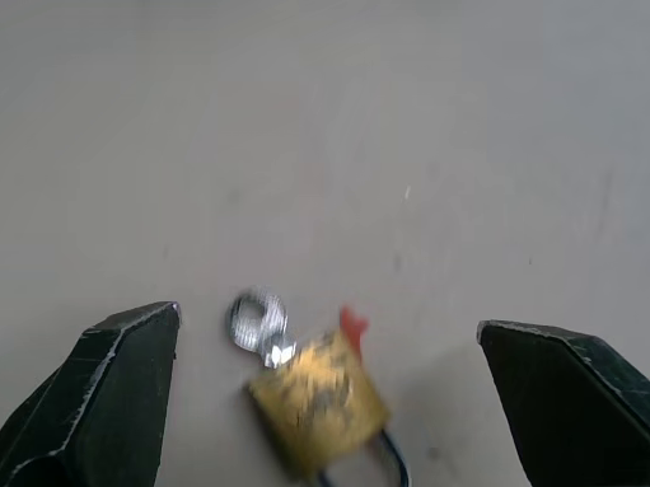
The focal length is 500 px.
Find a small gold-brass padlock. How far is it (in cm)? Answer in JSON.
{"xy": [322, 407], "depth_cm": 10.0}
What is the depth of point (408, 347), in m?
0.120
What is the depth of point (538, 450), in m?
0.081
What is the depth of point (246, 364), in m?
0.110
